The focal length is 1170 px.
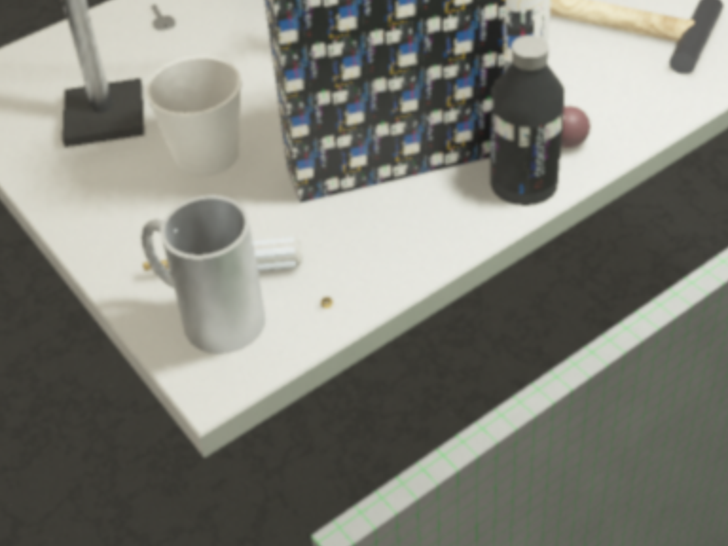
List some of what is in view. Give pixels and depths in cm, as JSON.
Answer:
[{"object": "hammer", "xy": [649, 23], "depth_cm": 119.3}, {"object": "mug", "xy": [211, 281], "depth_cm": 88.8}, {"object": "cup", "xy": [205, 131], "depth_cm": 105.0}, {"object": "box", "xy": [385, 27], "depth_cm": 95.5}]

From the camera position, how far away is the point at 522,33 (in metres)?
1.146

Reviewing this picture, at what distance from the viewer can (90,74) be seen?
1120 millimetres

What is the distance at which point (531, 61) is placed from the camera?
95.1 centimetres

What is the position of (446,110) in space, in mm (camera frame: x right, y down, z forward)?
(74, -145, 1038)

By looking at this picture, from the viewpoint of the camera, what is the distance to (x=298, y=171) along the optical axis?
1039mm

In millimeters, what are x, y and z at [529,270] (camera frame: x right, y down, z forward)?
(309, -7, 2198)

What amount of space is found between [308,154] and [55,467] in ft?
3.675

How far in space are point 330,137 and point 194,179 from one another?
15.7 cm

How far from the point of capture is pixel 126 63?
1.236 m

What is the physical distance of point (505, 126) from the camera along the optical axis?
0.991m

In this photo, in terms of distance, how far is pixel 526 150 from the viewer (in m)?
1.001

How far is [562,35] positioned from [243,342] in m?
0.513

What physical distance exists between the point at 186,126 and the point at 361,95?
0.541 feet

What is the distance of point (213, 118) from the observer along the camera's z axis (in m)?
1.041
